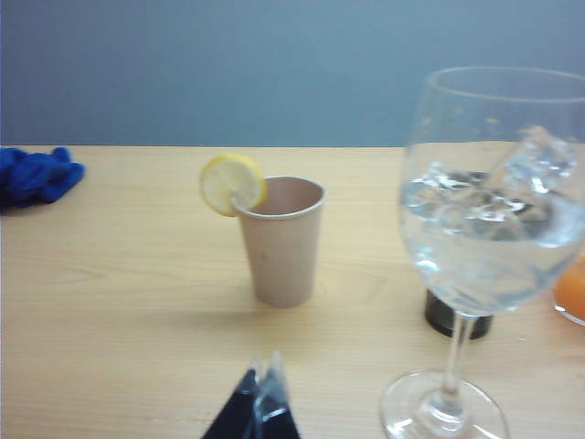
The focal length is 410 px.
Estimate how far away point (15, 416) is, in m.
0.26
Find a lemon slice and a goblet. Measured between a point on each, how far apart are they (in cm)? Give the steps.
Lemon slice: at (232, 183), depth ≈ 32.4 cm
Goblet: at (488, 238), depth ≈ 15.2 cm
Offset across the image ≈ 12.7 cm
Depth offset = 32.4 - 15.2 = 17.2 cm
Total distance = √(offset across the image² + depth offset²) = √(12.7² + 17.2²) = 21.4 cm
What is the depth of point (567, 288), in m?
0.32
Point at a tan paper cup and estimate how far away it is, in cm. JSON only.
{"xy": [282, 240], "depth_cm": 30.6}
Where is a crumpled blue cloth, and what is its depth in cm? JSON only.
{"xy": [36, 174], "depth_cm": 51.0}
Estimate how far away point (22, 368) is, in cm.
29.6
